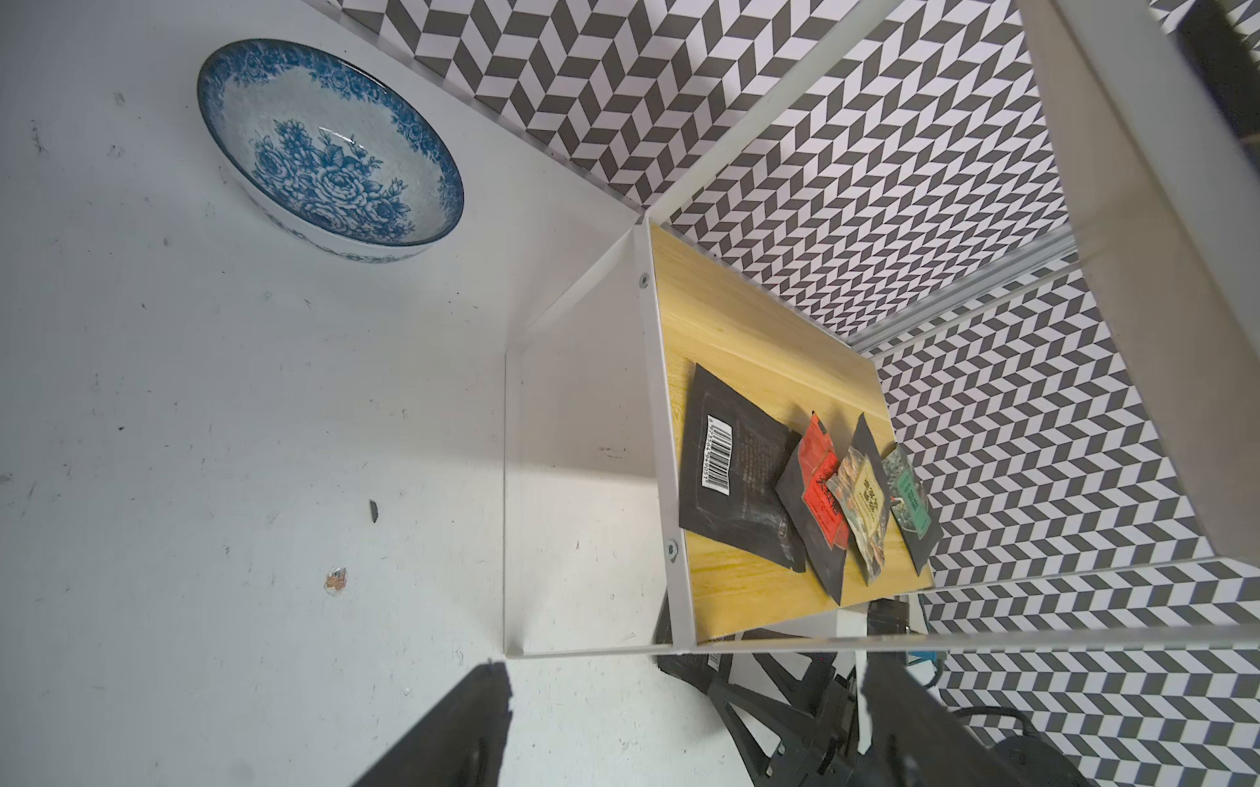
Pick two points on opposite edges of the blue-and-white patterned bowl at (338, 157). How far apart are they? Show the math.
Physical span ~ 10.3 cm
Edge pixels: (277, 224), (373, 78)
Span in pixels = sqrt((373 - 277)**2 + (224 - 78)**2) = 175 px
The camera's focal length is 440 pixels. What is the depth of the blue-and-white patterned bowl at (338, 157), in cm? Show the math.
Distance from the camera = focal length * physical span / span in pixels = 440 * 10.3 / 175 = 25.9 cm
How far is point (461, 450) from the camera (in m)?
0.300
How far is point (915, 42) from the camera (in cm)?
41.5
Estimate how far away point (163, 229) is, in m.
0.230
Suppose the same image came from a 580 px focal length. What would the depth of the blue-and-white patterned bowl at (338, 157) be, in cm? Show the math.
Distance from the camera = focal length * physical span / span in pixels = 580 * 10.3 / 175 = 34.1 cm
